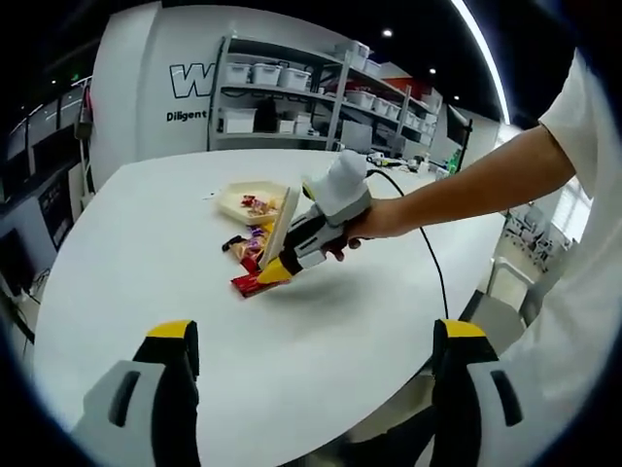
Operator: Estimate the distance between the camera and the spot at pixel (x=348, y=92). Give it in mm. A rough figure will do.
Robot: 2553
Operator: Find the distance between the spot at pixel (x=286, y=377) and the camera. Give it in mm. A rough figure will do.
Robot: 191
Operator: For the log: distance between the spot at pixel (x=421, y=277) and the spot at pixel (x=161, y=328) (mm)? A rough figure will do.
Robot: 430
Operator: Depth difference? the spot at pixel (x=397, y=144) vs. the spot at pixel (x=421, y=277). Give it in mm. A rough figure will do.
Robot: 2903
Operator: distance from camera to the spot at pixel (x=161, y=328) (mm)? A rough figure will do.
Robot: 78
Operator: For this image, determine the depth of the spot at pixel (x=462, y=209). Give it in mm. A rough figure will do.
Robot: 225
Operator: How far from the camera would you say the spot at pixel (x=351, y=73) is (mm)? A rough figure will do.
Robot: 2270
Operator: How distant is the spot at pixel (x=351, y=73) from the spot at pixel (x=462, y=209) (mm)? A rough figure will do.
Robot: 3074
